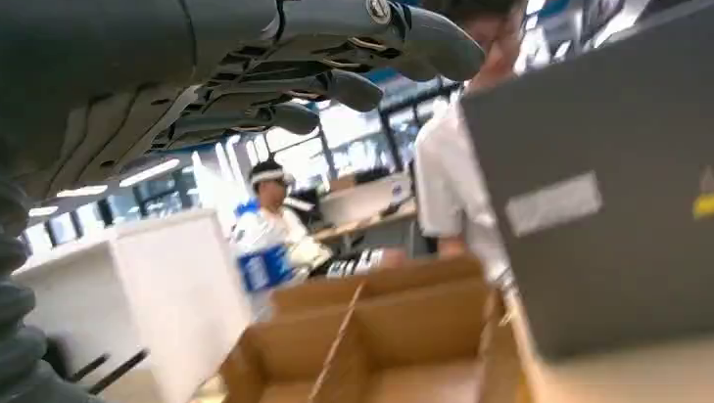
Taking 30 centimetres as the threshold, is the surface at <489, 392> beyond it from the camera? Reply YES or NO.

NO

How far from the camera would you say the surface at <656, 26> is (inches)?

12.3

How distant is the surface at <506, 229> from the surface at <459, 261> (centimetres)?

9.3

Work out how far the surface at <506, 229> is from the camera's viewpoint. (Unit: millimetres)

350

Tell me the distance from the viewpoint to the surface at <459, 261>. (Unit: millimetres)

277

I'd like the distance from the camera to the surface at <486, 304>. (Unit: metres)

0.259

